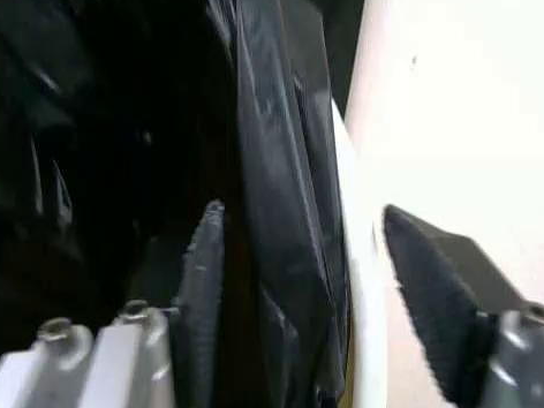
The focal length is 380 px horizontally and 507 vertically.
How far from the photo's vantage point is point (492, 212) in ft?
1.279

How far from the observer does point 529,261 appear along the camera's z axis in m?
0.403

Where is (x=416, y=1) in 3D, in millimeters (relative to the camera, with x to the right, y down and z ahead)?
(122, -129, 329)

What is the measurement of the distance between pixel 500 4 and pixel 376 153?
13.7 cm

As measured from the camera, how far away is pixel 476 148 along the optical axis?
367mm

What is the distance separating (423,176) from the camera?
0.389m

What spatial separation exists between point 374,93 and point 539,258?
0.223 meters

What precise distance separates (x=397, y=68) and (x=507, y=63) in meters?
0.091

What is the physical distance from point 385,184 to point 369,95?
3.01 inches

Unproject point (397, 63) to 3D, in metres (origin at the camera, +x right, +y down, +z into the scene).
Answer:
(0.113, -0.095, 0.351)

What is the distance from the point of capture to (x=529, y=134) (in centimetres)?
35.3

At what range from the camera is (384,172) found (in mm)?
396

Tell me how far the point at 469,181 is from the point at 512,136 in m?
0.047

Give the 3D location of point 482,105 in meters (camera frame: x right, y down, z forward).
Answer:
(0.191, -0.067, 0.351)

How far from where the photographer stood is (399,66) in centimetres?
35.1

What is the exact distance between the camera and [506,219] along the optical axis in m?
0.390

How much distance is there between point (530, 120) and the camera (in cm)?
34.8

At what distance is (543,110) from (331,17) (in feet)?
0.656
